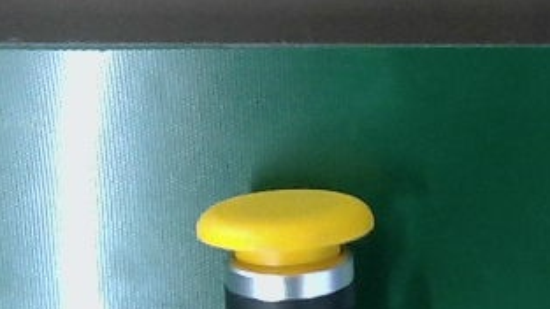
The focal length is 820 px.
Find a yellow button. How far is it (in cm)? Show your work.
Position in the image: (276, 229)
Edge pixels: (197, 229), (371, 229)
Span in the image = 371 - 197 = 174 px
Physical span ~ 3.7 cm
Depth = focal length * physical span / span in the image = 820 * 3.7 / 174 = 17.4 cm
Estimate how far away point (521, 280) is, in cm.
20.1
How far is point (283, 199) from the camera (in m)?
0.181
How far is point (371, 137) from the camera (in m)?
0.196
